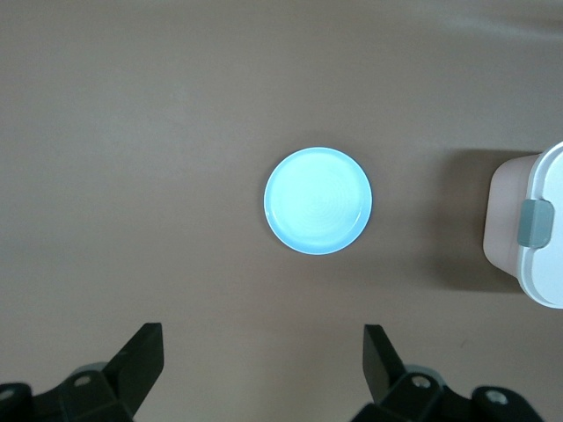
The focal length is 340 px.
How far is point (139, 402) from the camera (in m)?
0.13
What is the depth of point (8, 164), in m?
0.59
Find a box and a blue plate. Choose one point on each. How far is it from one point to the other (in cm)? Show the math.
Box: pixel (537, 231), depth ≈ 45.6 cm
Blue plate: pixel (318, 201), depth ≈ 60.1 cm
Difference in the image plane ≈ 28.7 cm
Depth difference = 60.1 - 45.6 = 14.5 cm
Total distance = √(difference in the image plane² + depth difference²) = √(28.7² + 14.5²) = 32.2 cm
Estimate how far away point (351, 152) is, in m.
0.60
